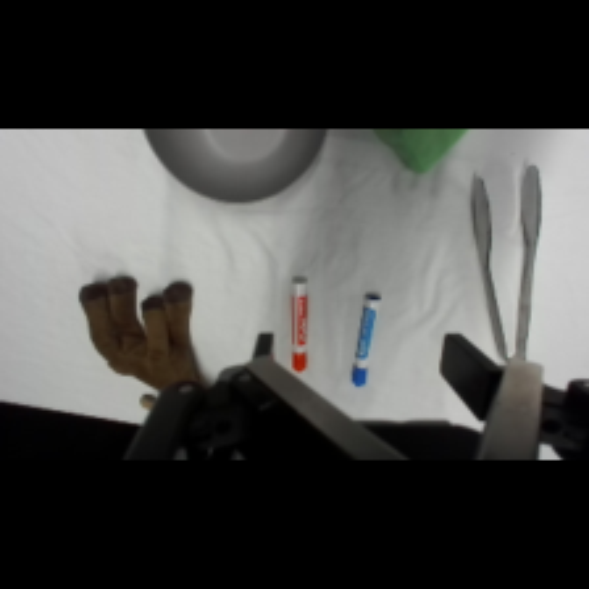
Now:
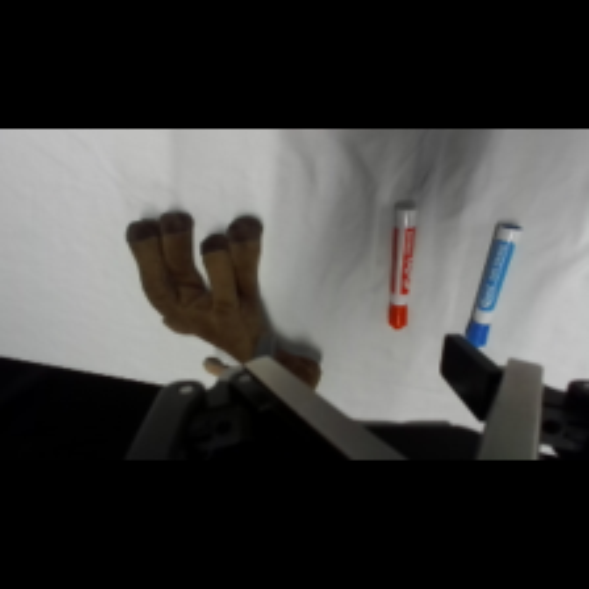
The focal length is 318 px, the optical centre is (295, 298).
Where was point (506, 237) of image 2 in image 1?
[369, 306]
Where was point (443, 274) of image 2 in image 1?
[331, 330]
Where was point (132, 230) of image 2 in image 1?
[84, 292]
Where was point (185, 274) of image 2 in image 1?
[128, 326]
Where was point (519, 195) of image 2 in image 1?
[377, 276]
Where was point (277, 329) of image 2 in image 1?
[204, 371]
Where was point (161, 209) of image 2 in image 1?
[110, 274]
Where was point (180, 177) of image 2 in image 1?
[127, 250]
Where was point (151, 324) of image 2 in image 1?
[97, 366]
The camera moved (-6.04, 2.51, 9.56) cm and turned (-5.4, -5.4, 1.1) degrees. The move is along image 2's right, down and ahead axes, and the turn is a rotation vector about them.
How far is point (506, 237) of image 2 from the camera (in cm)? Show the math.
Match in image 1: (369, 306)
Lens distortion: small
Corrected for the turn = (369, 306) rotated by (5.4, 5.4, -1.1) degrees = (401, 274)
Shift in x = 401 − 506 = -105 px
Pixels from centre = 401 − 295 = 106 px
Depth = (focal length × move right − pixels from centre × move ahead) / shift = (318 × (-6.04) − 106 × 9.56) / (-105) = (-1920.72 − 1013.36) / (-105) = -2934.08 / (-105) = 27.9 cm
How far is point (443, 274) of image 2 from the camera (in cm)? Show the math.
Match in image 1: (331, 330)
Lens distortion: small
Corrected for the turn = (331, 330) rotated by (5.4, 5.4, -1.1) degrees = (362, 299)
Shift in x = 362 − 443 = -81 px
Pixels from centre = 362 − 295 = 67 px
Depth = (focal length × move right − pixels from centre × move ahead) / shift = (318 × (-6.04) − 67 × 9.56) / (-81) = (-1920.72 − 640.52) / (-81) = -2561.24 / (-81) = 31.6 cm
